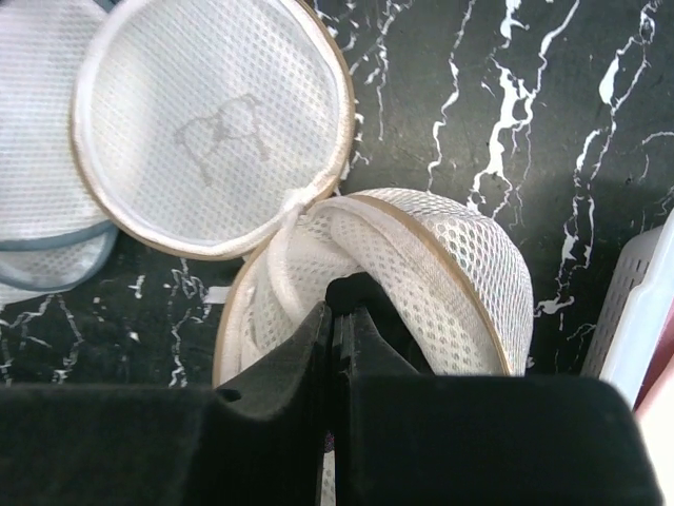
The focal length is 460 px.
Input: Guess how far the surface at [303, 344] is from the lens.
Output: The camera is 0.108 m from the surface at [303, 344].
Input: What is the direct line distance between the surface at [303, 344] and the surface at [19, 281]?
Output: approx 0.217 m
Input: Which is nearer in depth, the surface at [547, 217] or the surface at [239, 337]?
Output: The surface at [239, 337] is closer to the camera.
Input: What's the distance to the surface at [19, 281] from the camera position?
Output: About 0.252 m from the camera.
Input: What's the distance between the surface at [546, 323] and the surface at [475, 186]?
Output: It's about 0.099 m.
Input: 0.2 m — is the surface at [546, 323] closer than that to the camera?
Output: no
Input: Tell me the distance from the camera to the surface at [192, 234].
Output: Depth: 0.272 m.
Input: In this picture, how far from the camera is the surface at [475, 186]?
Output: I'd say 0.279 m.
